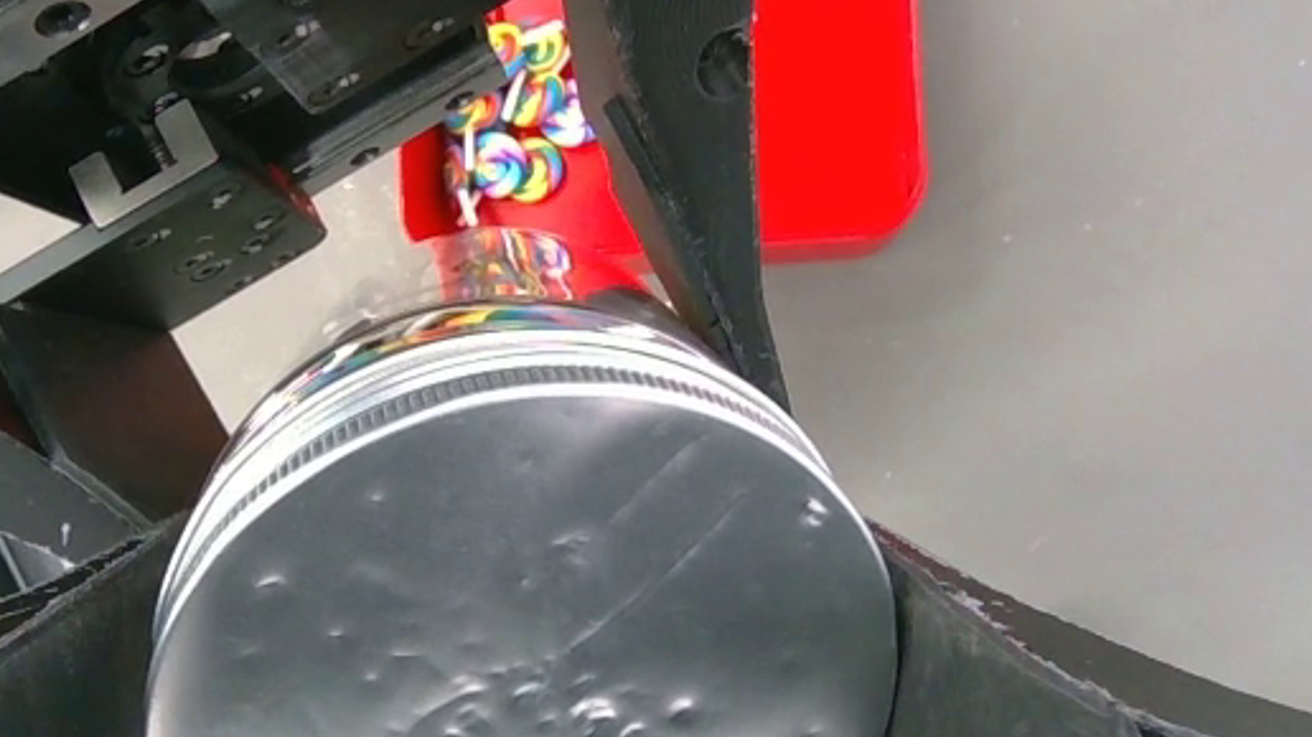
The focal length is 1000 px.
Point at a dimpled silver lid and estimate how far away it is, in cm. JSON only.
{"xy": [522, 689], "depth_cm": 10.3}
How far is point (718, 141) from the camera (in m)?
0.131
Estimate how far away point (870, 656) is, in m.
0.109
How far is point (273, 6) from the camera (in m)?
0.112
